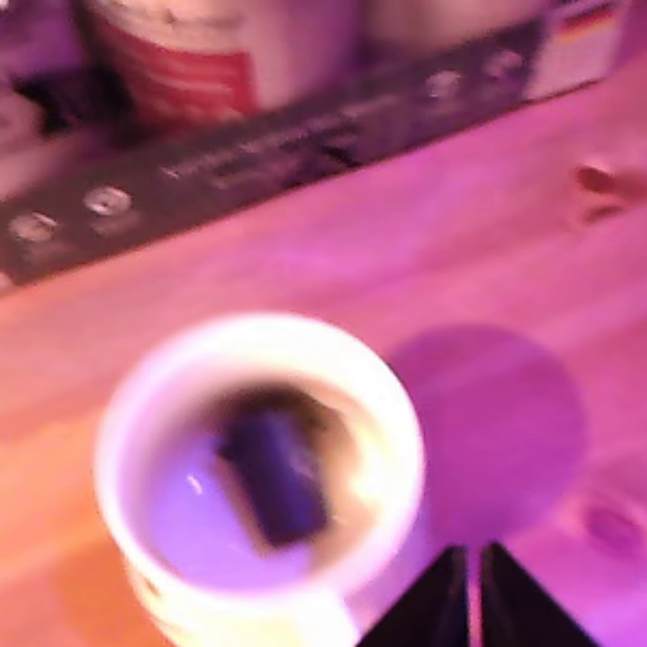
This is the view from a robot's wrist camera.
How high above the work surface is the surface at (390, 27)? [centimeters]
5.1
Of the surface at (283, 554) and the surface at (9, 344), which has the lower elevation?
surface at (9, 344)
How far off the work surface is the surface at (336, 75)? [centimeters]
5.0
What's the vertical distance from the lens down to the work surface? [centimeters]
33.2
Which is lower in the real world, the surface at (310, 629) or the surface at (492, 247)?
surface at (492, 247)
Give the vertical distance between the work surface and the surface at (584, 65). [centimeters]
1.5
